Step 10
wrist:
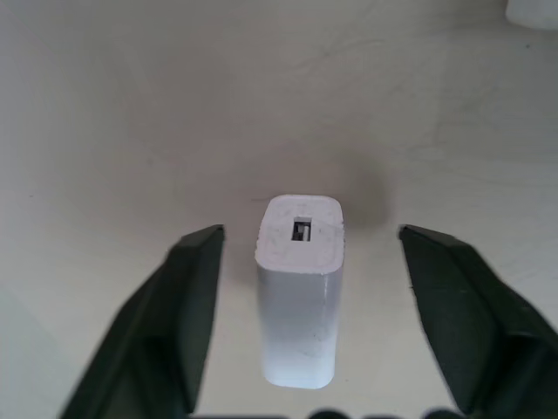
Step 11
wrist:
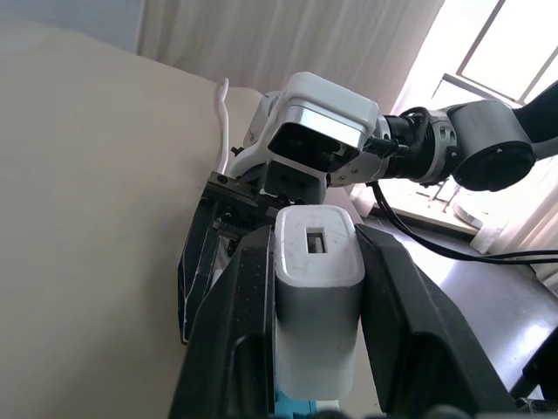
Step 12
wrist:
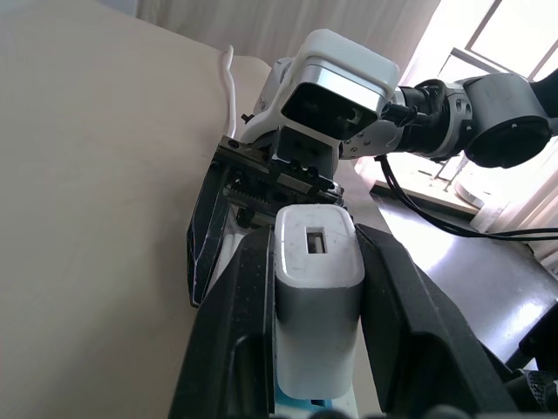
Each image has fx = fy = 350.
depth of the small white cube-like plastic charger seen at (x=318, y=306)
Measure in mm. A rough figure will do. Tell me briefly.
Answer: The depth is 82 millimeters.
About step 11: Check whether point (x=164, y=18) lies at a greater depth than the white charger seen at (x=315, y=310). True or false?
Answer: True.
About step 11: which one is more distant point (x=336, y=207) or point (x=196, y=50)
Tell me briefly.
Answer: I think point (x=196, y=50).
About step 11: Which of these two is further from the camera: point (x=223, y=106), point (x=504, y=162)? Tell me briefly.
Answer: Probably point (x=223, y=106).
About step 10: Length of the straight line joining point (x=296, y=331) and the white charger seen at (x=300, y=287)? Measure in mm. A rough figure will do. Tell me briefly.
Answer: About 16 millimeters, straight-line.
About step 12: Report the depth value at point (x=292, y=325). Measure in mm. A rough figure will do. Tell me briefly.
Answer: I'd say 86 millimeters.
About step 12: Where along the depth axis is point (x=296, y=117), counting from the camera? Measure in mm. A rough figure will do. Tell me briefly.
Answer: It's about 169 millimeters away.
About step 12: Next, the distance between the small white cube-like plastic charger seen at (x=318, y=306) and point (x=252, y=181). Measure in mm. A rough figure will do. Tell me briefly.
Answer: About 119 millimeters, straight-line.
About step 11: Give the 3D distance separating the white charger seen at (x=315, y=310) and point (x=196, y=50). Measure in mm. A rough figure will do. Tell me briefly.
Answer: It comes to 1218 millimeters.
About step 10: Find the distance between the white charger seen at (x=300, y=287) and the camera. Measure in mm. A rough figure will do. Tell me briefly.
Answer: Somewhere near 89 millimeters.
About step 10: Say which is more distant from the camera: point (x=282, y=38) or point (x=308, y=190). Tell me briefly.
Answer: Point (x=308, y=190) is more distant.
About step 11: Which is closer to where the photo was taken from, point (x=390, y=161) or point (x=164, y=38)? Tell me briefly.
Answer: The nearer one is point (x=390, y=161).
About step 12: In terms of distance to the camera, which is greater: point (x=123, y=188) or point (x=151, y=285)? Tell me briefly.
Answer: Point (x=123, y=188) is the farther one.
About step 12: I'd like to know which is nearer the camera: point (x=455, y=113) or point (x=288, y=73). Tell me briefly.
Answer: Point (x=288, y=73).
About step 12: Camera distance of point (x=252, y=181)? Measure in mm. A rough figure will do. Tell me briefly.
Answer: 192 millimeters, roughly.
